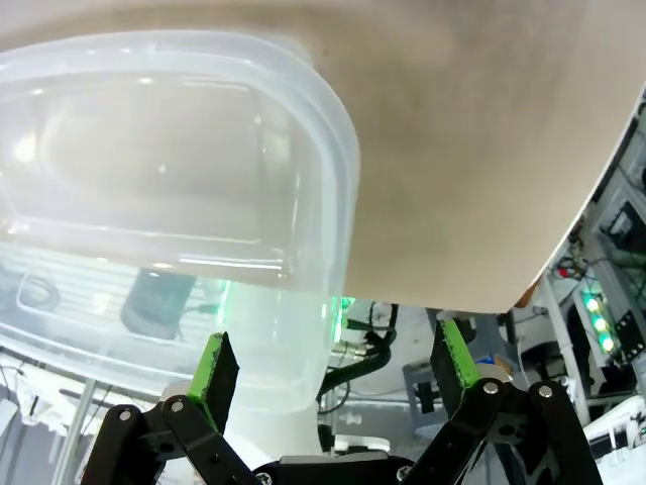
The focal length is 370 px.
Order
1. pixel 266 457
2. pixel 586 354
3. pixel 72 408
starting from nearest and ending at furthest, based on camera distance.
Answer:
1. pixel 266 457
2. pixel 72 408
3. pixel 586 354

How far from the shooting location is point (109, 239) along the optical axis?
0.833 feet

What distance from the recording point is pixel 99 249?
263mm

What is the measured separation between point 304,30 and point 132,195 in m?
0.16

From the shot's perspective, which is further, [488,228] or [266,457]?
[266,457]

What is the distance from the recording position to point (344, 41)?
6.01 inches

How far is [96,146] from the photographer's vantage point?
19.6 cm

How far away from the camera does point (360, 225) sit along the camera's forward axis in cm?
23.2

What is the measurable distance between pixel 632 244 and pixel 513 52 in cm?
140.5

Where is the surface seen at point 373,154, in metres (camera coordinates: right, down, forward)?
(0.028, -0.052, 0.195)

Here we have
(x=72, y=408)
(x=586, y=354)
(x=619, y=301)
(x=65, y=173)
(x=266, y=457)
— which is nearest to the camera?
(x=65, y=173)

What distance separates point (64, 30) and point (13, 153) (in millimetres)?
117

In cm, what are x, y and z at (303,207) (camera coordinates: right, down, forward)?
(-1.2, -2.6, 22.3)

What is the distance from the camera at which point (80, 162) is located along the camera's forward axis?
205 mm

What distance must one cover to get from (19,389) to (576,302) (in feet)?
7.56

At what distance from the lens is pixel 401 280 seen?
26.6 cm

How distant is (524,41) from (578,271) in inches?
70.52

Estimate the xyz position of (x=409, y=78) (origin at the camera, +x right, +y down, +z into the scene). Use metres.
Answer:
(0.042, -0.084, 0.163)

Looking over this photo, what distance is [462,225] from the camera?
0.23 m

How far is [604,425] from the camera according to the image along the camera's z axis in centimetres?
83.2

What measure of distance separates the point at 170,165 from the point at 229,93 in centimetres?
6.3

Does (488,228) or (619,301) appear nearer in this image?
(488,228)

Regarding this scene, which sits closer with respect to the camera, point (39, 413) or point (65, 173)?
point (65, 173)
